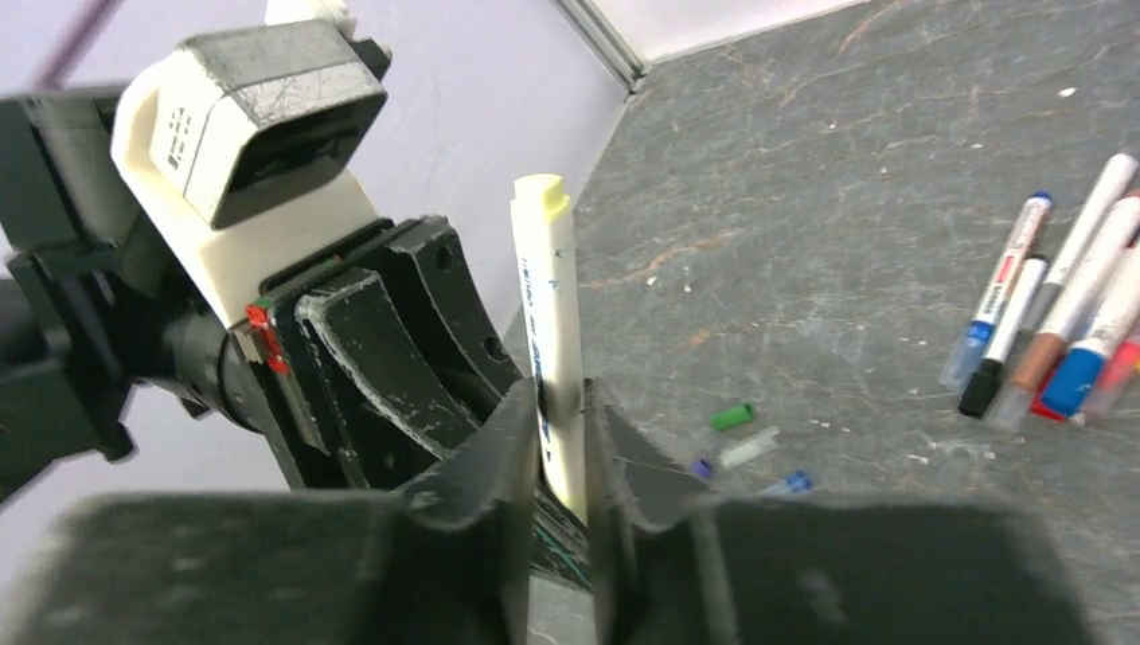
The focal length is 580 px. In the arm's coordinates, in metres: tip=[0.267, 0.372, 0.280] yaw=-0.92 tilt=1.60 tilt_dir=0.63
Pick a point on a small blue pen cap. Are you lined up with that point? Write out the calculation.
Small blue pen cap: pixel (1070, 386)
Where the gripper would land if lowered vertically: (897, 610)
Offset right in the image ~ 0.116 m
Offset up in the image ~ 0.075 m
Image right, in the arm's axes = (cos(yaw), sin(yaw)) = (cos(-0.92), sin(-0.92)) = (0.606, -0.796)
Image up, in the arm's axes = (-sin(yaw), cos(yaw)) = (0.796, 0.606)
Move = offset right * image right + offset up * image up = 0.116 * (0.606, -0.796) + 0.075 * (0.796, 0.606) = (0.130, -0.047) m
Target = tip + move = (0.267, 0.372) + (0.130, -0.047) = (0.397, 0.325) m
Length of the move = sqrt(0.130**2 + (-0.047)**2) = 0.138 m
Lined up (within 0.02 m)? 0.138 >= 0.02, so no
